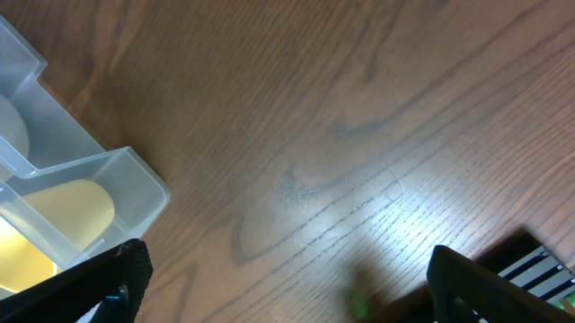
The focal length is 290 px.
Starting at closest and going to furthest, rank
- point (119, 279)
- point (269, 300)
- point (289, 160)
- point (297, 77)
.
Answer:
point (119, 279)
point (297, 77)
point (289, 160)
point (269, 300)

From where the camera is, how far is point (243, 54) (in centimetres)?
24.6

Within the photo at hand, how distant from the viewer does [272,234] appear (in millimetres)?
298

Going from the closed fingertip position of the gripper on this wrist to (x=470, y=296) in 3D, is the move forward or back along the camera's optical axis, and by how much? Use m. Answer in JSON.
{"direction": "back", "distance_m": 0.021}

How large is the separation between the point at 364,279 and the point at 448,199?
0.12 metres

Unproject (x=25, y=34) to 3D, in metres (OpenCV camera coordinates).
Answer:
(-0.234, -0.114, 0.261)

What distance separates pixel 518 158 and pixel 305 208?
19.1cm

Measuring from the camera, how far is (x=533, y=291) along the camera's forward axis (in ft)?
0.86

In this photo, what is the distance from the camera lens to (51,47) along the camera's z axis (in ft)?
0.86

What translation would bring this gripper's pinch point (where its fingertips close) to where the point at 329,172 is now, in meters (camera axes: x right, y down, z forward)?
(0.041, -0.023, 0.176)

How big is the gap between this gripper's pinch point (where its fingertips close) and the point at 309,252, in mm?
215

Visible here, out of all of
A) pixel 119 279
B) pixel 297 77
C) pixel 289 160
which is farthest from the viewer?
pixel 289 160

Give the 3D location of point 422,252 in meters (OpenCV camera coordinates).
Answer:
(0.136, 0.091, 0.286)

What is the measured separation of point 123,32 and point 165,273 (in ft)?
0.83

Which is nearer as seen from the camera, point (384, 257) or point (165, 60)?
point (165, 60)

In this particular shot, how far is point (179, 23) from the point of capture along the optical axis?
244 mm

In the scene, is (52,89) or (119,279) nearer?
(119,279)

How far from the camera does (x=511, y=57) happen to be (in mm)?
225

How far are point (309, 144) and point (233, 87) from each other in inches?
3.33

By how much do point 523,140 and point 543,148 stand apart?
18 millimetres

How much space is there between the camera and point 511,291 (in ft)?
0.21

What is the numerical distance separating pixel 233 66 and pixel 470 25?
190 millimetres

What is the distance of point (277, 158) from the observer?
272 millimetres

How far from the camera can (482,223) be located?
0.27 meters

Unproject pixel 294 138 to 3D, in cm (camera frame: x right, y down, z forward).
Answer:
(0.8, -2.0, 26.4)

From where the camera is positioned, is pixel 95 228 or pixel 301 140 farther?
pixel 95 228

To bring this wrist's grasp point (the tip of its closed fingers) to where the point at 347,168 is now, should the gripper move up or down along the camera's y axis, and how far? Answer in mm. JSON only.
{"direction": "up", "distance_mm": 28}
